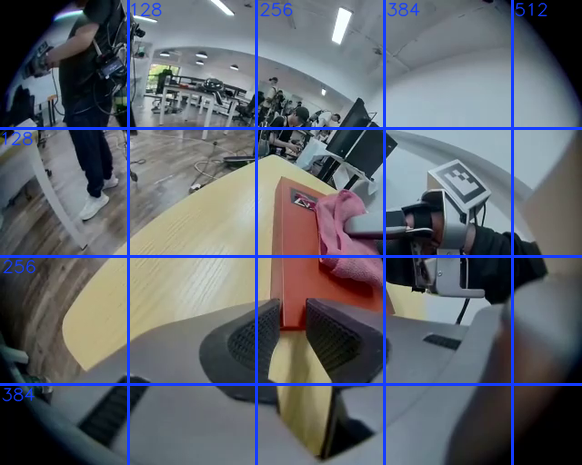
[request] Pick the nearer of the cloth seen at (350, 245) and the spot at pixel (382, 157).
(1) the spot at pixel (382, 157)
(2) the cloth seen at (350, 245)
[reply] (2) the cloth seen at (350, 245)
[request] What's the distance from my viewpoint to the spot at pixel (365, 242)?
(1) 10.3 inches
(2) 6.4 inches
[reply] (2) 6.4 inches
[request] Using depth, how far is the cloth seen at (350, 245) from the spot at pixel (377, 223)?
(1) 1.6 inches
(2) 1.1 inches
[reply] (1) 1.6 inches
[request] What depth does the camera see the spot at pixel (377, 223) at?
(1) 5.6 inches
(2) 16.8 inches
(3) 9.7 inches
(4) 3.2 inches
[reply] (1) 5.6 inches
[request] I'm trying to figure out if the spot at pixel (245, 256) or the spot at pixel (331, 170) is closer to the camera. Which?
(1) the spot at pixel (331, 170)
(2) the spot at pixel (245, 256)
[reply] (2) the spot at pixel (245, 256)
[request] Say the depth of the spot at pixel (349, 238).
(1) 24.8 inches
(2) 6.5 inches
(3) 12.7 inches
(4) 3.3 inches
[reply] (2) 6.5 inches
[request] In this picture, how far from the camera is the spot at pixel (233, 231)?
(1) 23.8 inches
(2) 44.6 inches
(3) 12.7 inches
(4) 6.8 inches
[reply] (4) 6.8 inches
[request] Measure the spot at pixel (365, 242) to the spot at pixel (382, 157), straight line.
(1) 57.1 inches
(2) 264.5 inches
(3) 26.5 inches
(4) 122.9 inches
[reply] (1) 57.1 inches
